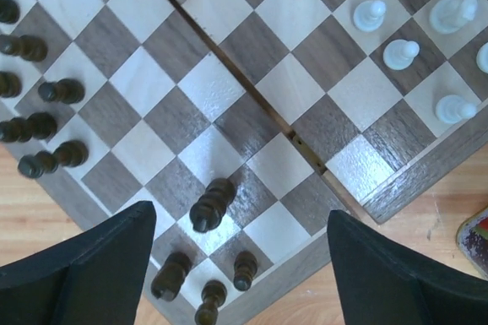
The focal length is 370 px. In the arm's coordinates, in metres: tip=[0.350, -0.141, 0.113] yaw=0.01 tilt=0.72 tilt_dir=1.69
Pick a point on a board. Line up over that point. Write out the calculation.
Board: at (168, 121)
Going straight down, the gripper lands at: (252, 180)
Error right in the picture ~ -0.052 m
Error up in the picture ~ 0.034 m
Picture right, in the arm's axes = (cos(yaw), sin(yaw)) = (cos(0.01), sin(0.01)) = (1.000, 0.010)
Picture up, in the arm's axes = (-sin(yaw), cos(yaw)) = (-0.010, 1.000)
Move = error right * picture right + error up * picture up = -0.052 * (1.000, 0.010) + 0.034 * (-0.010, 1.000) = (-0.052, 0.033) m
Goal = tip + move = (0.350, -0.141) + (-0.052, 0.033) = (0.298, -0.108) m
Distance to move = sqrt((-0.052)**2 + 0.033**2) = 0.062 m
Lined up to begin with (within 0.02 m)? 0.062 >= 0.02, so no
